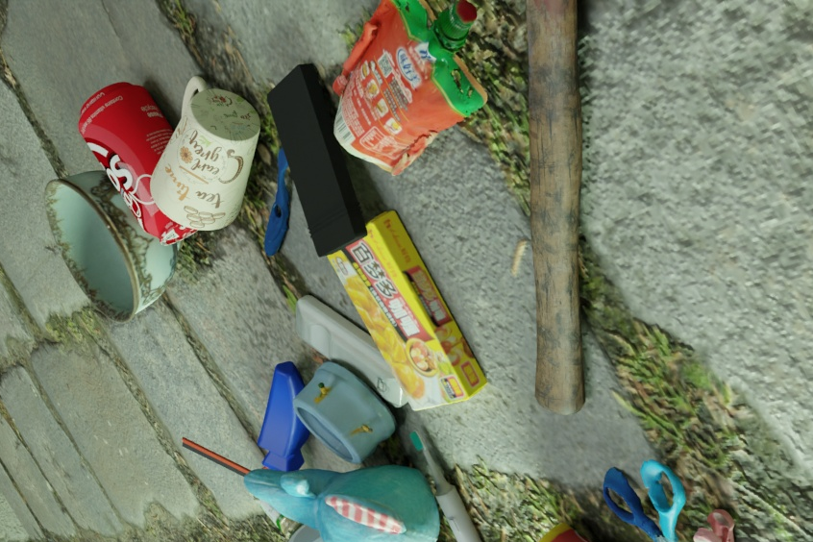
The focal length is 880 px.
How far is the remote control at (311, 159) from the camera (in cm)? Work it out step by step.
Edges: (290, 70), (343, 248)
Physical size parallel to the image plane ≈ 14.0 cm
Apparent size = sqrt((343 - 290)^2 + (248 - 70)^2) = 186 px
Distance = focal length * physical size / apparent size = 880 * 14.0 / 186 = 66.2 cm
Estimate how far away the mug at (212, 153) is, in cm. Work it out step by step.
Edges: (234, 93), (182, 226)
Physical size parallel to the image plane ≈ 12.2 cm
Apparent size = sqrt((234 - 182)^2 + (226 - 93)^2) = 143 px
Distance = focal length * physical size / apparent size = 880 * 12.2 / 143 = 75.1 cm
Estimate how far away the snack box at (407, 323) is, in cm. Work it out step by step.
Edges: (366, 222), (466, 400)
Physical size parallel to the image plane ≈ 15.8 cm
Apparent size = sqrt((466 - 366)^2 + (400 - 222)^2) = 204 px
Distance = focal length * physical size / apparent size = 880 * 15.8 / 204 = 68.2 cm
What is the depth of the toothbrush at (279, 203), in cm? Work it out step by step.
Edges: (284, 150), (268, 256)
Physical size parallel to the image plane ≈ 9.1 cm
Apparent size = sqrt((284 - 268)^2 + (256 - 150)^2) = 107 px
Distance = focal length * physical size / apparent size = 880 * 9.1 / 107 = 74.8 cm
